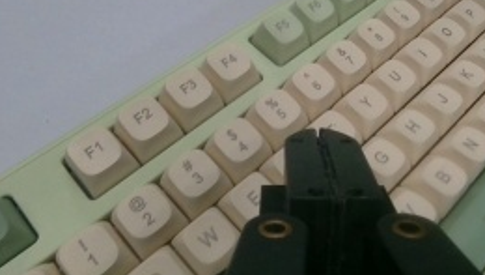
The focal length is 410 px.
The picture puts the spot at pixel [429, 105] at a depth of 149 mm.
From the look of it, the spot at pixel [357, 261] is 71 mm from the camera.
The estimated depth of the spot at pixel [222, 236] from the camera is 124 mm.
